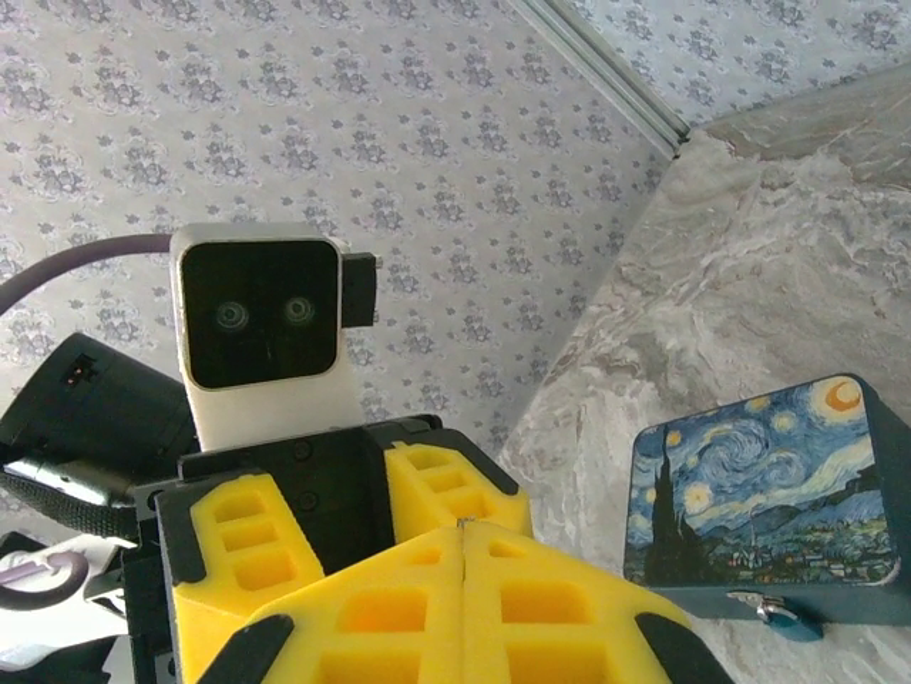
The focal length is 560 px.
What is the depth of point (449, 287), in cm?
77.8
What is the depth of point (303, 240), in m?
0.154
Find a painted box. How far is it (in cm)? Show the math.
Pixel: (773, 495)
Endpoints: (767, 395), (767, 594)
Size in pixels = 594 - 395 = 199 px
True size: about 12.8 cm
Distance from the camera = focal length * true size / size in pixels = 560 * 12.8 / 199 = 36.0 cm
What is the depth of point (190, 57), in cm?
63.1
